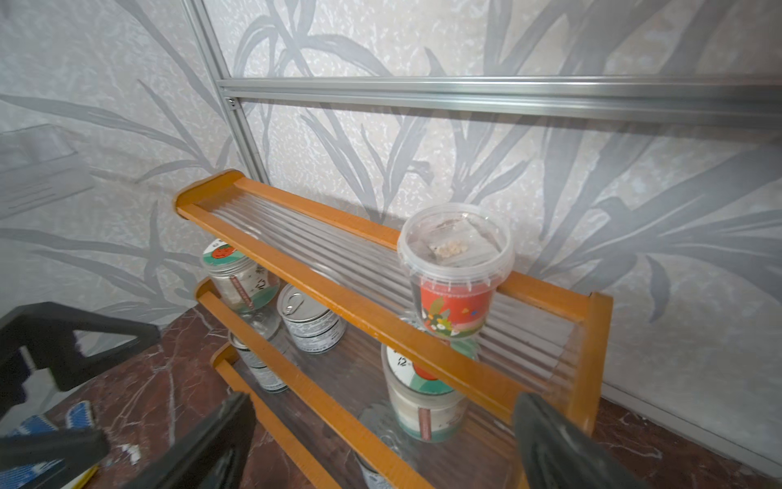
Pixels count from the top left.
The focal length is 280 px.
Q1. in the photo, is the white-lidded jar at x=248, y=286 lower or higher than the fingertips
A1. In the photo, the white-lidded jar at x=248, y=286 appears higher than the fingertips.

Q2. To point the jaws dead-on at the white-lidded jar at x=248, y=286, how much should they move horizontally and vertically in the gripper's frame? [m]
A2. Go 0.192 metres to the left and 0.134 metres down.

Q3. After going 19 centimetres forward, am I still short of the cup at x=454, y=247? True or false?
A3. False.

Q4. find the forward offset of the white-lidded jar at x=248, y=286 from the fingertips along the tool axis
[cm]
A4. 26.2 centimetres or so.

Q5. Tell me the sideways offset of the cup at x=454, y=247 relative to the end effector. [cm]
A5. From here, 4.2 centimetres to the right.

